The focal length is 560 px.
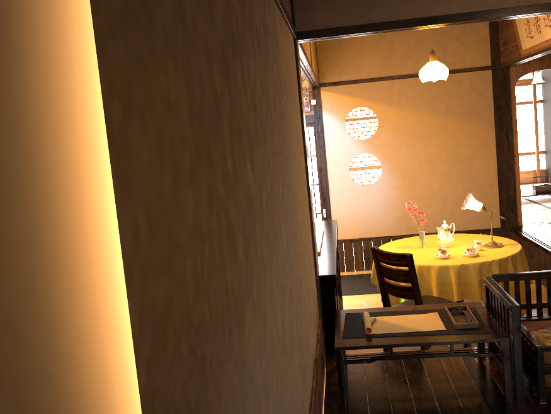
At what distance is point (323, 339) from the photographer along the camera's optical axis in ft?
11.4

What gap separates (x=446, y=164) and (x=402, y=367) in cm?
426

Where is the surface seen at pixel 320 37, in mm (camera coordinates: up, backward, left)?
(1007, -3284, -269)

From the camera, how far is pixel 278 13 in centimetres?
239

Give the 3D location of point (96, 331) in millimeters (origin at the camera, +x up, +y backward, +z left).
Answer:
(-137, -627, 199)

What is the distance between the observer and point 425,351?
3.56m

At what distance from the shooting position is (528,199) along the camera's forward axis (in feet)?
30.0

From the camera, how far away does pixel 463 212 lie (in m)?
7.15

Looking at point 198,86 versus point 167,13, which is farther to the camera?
point 198,86

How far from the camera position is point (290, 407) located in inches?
68.7

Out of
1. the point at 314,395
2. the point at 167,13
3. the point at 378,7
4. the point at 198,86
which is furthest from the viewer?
the point at 378,7

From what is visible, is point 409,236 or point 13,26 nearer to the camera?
point 13,26

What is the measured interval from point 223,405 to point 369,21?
2806 millimetres

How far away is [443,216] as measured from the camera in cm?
718

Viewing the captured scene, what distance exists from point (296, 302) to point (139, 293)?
1.61 meters

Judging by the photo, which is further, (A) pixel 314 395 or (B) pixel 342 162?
(B) pixel 342 162

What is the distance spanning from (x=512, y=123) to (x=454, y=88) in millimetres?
848

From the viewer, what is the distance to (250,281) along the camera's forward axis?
124 cm

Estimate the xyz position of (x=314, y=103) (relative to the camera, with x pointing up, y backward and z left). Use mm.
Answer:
(1328, -7133, -502)

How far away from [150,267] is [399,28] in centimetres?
295

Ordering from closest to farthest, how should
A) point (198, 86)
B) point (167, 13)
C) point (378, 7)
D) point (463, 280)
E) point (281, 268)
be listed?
point (167, 13) → point (198, 86) → point (281, 268) → point (378, 7) → point (463, 280)

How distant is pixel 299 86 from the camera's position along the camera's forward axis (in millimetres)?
3267

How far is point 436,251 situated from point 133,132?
15.8 feet
